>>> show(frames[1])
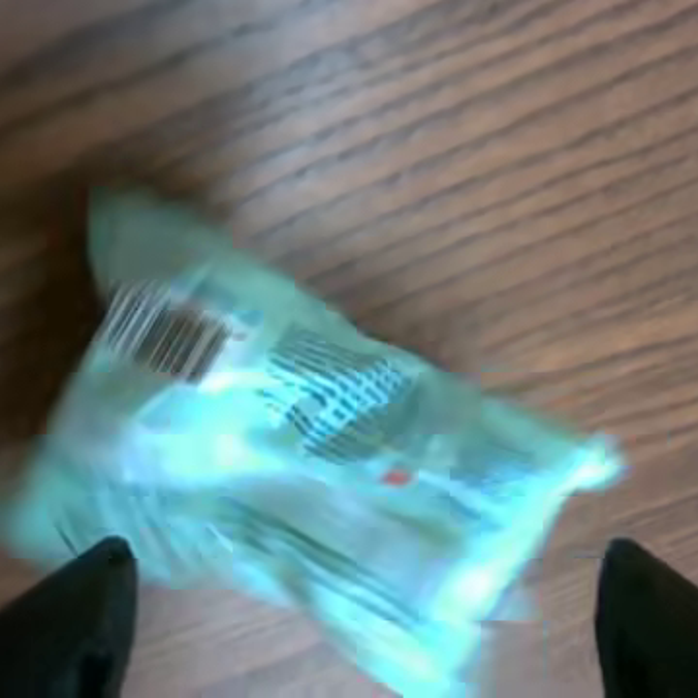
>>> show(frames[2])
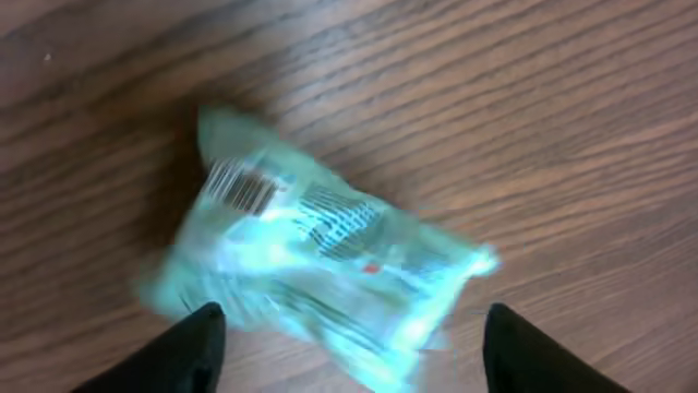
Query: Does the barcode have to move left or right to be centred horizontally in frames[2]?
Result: right
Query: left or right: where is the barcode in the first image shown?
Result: left
